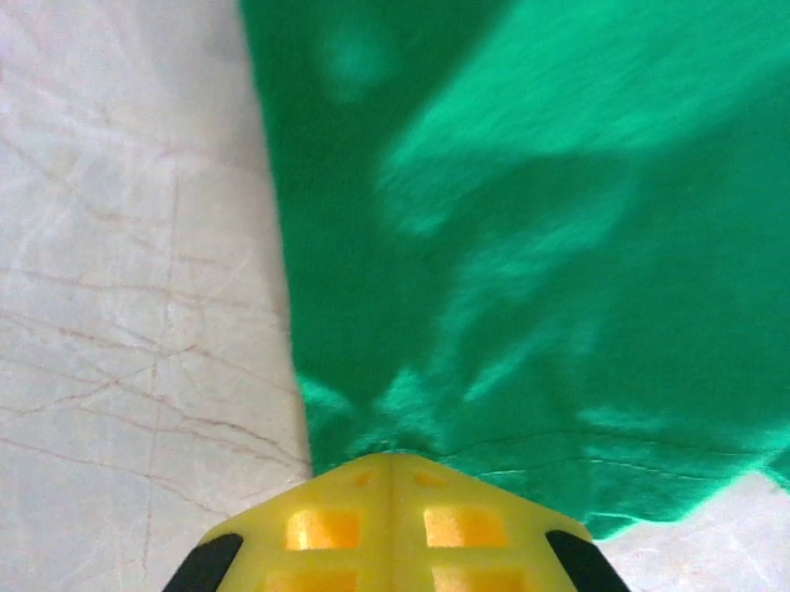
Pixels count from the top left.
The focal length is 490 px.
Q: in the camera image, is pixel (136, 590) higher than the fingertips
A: no
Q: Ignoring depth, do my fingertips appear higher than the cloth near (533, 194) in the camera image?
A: no
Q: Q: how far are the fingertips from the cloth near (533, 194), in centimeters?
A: 5.8 cm
